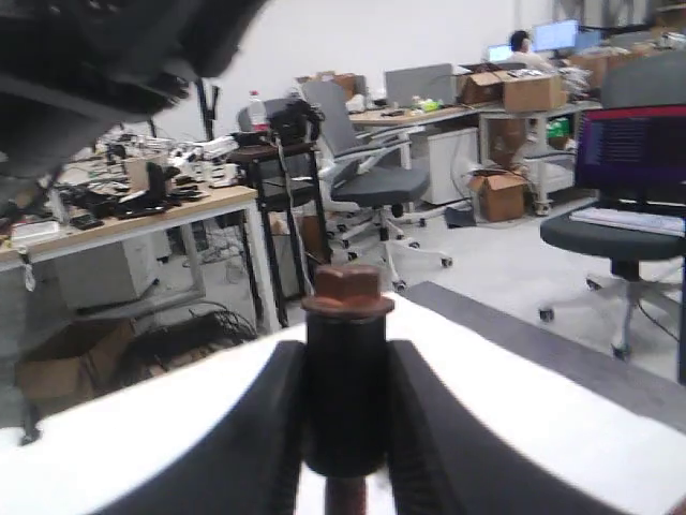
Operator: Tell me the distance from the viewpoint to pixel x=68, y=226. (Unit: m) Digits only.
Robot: 1.67
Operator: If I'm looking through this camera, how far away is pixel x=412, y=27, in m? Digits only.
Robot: 4.68
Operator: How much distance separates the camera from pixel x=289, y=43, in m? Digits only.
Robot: 4.32
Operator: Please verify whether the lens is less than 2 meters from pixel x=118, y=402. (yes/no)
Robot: Yes.
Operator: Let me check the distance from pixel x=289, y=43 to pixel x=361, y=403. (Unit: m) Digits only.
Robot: 4.53
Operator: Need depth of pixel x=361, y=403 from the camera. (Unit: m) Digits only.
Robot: 0.11
